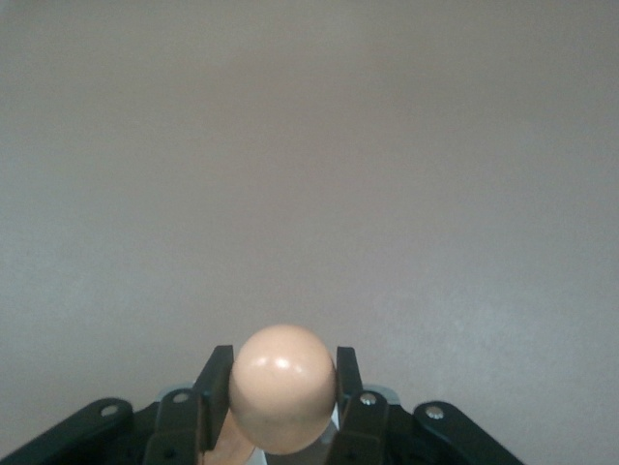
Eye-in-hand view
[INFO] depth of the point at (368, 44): 0.336 m
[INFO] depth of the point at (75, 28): 0.438 m
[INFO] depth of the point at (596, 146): 0.257 m
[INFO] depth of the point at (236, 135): 0.325 m
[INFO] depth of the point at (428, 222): 0.260 m
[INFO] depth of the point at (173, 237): 0.298 m
